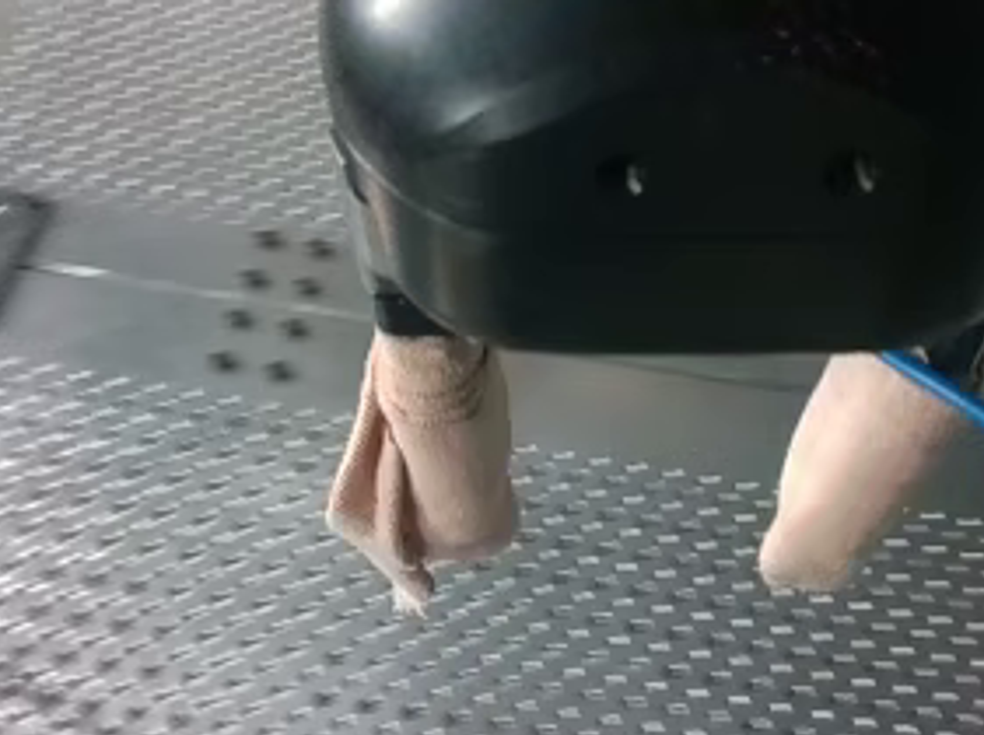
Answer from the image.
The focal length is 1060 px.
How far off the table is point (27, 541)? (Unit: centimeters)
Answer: 0.0
